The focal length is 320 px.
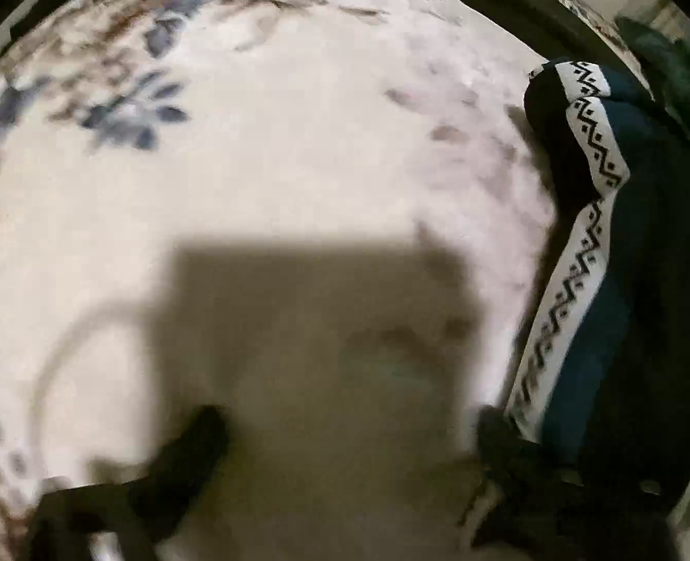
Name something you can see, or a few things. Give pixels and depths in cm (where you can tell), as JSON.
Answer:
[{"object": "patterned sweater", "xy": [626, 297]}, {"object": "floral cloth", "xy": [295, 183], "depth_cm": 12.5}]

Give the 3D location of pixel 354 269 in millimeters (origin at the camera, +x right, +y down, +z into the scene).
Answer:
(4, -4, 118)

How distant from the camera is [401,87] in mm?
156

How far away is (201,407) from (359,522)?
2.79 inches

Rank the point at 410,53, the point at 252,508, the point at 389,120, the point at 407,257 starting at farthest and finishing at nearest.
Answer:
the point at 410,53
the point at 389,120
the point at 407,257
the point at 252,508

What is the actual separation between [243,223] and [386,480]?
0.11 m

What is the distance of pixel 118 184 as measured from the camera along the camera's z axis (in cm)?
11.4

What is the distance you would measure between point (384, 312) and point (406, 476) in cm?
6.3

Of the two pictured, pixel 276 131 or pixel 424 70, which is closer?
pixel 276 131

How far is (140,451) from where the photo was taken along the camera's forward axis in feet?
0.28

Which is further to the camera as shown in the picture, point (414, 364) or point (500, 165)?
point (500, 165)

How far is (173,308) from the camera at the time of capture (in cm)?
10.3

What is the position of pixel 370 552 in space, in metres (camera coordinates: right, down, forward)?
(0.010, 0.102, 0.086)

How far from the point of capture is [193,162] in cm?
12.2

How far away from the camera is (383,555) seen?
0.283 ft

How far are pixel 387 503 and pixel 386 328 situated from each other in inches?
2.61

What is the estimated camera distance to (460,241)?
5.11 inches

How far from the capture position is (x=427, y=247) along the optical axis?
0.13 m
